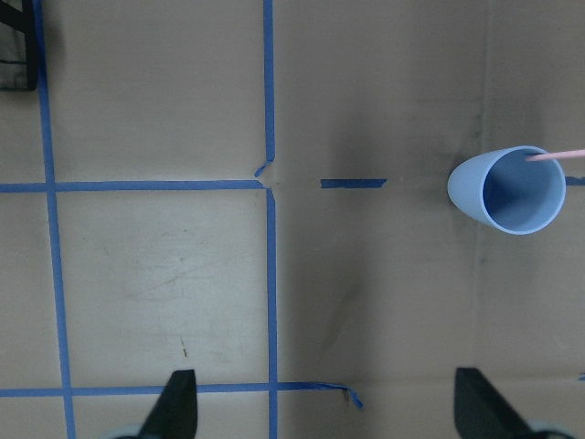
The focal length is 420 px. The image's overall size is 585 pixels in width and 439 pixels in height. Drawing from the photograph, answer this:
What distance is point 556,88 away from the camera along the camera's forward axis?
18.48 inches

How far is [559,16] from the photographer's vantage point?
459mm

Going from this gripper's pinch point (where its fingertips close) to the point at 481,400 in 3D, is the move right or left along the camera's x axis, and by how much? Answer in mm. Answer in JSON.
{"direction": "right", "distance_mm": 42}

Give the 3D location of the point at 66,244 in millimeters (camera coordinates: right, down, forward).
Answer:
(-257, 29, 471)

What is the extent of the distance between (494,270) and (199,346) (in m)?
0.36

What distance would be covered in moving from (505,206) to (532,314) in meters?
0.15

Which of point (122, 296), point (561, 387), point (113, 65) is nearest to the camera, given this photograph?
point (113, 65)

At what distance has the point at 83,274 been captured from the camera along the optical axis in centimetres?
47.6

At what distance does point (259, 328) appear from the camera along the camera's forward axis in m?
0.49

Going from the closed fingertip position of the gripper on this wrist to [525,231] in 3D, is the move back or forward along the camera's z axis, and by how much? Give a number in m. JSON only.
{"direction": "forward", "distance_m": 0.221}

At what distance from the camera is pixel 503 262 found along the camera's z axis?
1.618 feet

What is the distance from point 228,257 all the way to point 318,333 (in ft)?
0.45

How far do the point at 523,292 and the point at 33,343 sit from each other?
57.3 centimetres

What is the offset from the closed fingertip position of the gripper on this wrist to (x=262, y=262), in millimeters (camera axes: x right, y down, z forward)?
(-50, -9, 322)

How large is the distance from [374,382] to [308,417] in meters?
0.09

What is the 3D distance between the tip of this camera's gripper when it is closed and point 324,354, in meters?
0.35

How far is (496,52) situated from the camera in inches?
18.17

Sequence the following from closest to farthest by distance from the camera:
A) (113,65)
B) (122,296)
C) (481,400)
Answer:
(481,400) < (113,65) < (122,296)

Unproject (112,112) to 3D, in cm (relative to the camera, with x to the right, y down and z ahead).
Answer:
(-19.7, -11.5, 45.4)

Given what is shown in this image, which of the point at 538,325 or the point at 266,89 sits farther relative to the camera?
the point at 538,325

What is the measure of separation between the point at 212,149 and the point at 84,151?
13.8cm

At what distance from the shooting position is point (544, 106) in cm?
47.2

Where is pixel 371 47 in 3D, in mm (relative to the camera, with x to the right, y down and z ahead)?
(81, -185, 456)

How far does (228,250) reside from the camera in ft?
1.57

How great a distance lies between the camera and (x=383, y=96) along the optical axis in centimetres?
46.3

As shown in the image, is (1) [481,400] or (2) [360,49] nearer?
(1) [481,400]
